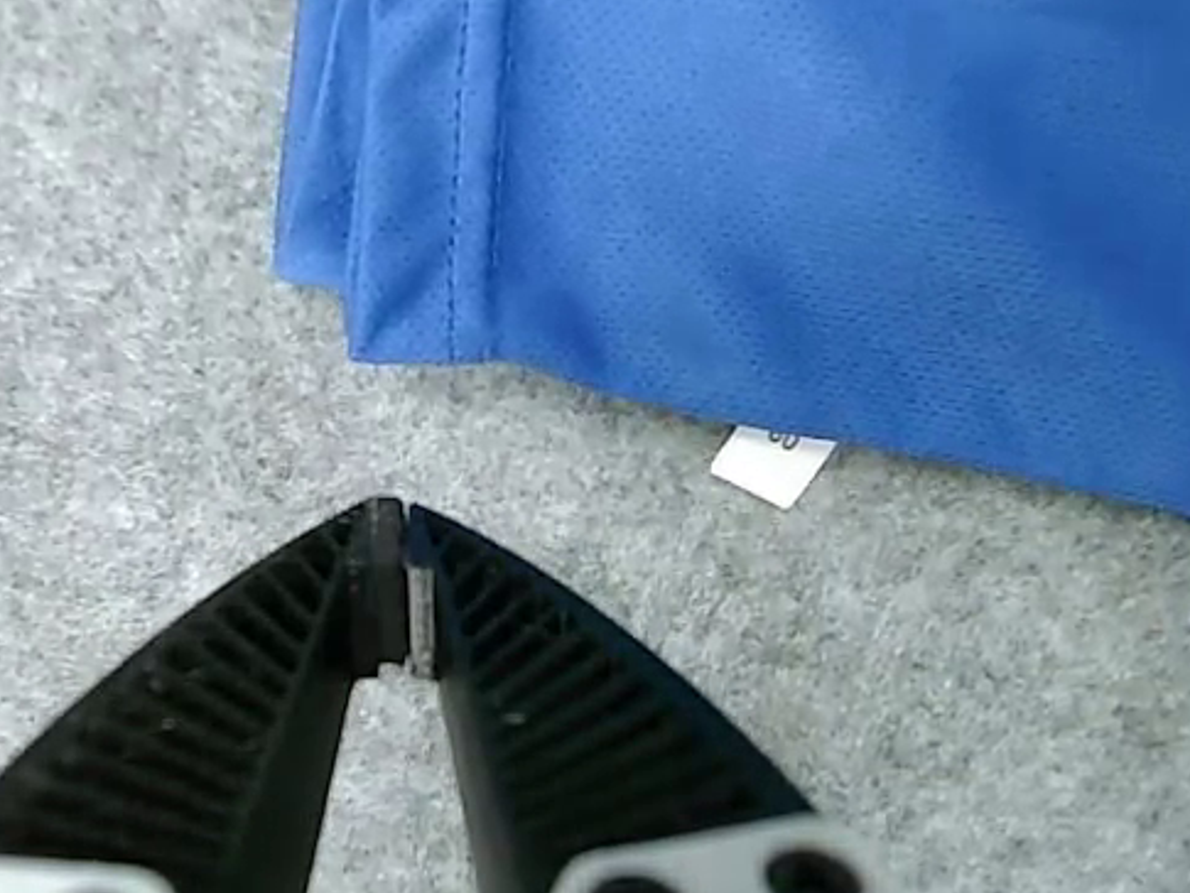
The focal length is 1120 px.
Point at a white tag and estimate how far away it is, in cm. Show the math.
Pixel: (771, 464)
Opposite edges: (726, 435), (814, 479)
Size in the image = √((814 − 726)² + (479 − 435)²) = 98 px
True size ≈ 1.4 cm
Distance from the camera = focal length × true size ÷ size in the image = 1120 × 1.4 ÷ 98 = 16.0 cm
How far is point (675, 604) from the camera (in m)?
0.167
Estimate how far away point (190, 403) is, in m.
0.164
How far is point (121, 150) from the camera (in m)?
0.155
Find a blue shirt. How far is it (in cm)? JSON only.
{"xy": [796, 96], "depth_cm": 13.9}
